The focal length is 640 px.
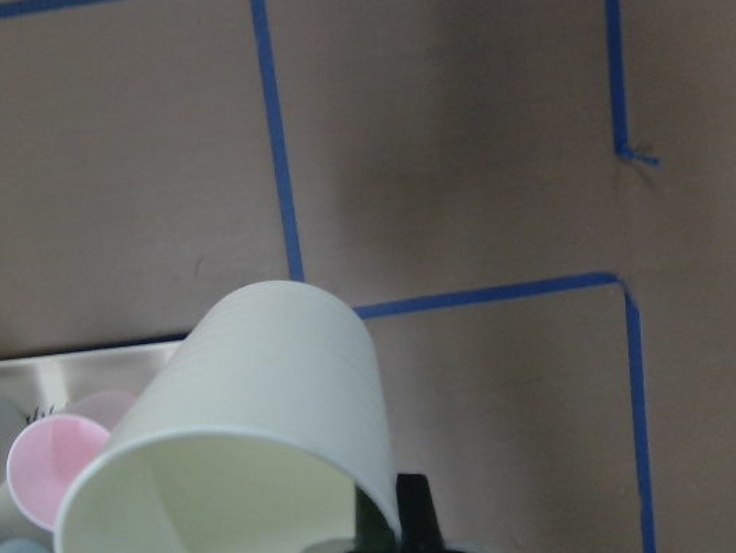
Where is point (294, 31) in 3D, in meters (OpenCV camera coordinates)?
(-0.050, -0.168, 0.440)

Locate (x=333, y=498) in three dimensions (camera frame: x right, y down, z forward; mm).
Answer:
(-10, 64, 185)

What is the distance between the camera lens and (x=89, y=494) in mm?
148

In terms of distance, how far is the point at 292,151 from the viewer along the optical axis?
1.483 feet

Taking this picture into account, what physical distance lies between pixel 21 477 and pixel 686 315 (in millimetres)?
471

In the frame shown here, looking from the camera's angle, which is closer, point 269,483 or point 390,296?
point 269,483

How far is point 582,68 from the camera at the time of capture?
1.478ft

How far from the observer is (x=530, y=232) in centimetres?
46.6

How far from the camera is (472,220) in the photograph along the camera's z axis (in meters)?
0.46

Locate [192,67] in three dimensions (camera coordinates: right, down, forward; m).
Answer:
(-0.121, -0.145, 0.441)

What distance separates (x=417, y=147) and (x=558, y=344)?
0.18 m

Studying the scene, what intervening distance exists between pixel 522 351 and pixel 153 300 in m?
0.27

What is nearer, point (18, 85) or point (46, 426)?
point (46, 426)

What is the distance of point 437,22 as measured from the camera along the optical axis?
44.3 centimetres

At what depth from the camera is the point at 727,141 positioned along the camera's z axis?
1.512 feet

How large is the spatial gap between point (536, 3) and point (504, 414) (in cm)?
29.3

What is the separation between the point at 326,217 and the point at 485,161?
0.393 feet

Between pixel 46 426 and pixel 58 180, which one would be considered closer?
pixel 46 426

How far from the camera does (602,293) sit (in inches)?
18.64

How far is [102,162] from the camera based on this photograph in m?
0.45

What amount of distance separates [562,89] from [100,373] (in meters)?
0.39

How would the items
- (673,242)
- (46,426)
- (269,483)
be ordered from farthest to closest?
(673,242)
(46,426)
(269,483)

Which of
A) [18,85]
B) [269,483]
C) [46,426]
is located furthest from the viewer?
[18,85]
